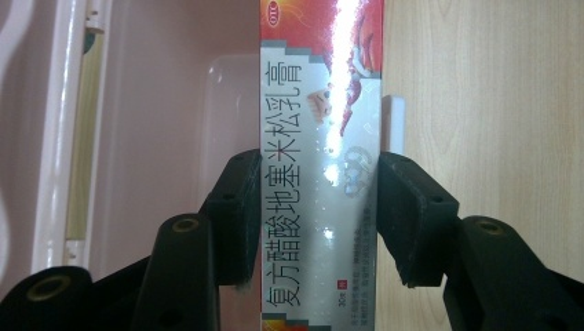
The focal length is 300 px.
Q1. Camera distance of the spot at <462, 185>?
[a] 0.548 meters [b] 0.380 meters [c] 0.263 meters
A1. [c] 0.263 meters

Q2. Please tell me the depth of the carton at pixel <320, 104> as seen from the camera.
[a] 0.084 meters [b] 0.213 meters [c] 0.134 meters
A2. [a] 0.084 meters

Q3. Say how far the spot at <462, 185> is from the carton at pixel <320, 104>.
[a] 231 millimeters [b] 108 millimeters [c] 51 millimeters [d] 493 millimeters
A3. [a] 231 millimeters

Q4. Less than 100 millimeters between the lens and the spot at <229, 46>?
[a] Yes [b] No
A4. [b] No

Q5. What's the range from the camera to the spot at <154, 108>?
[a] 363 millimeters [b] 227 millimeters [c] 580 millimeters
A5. [b] 227 millimeters

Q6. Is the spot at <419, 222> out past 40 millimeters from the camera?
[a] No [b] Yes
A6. [b] Yes

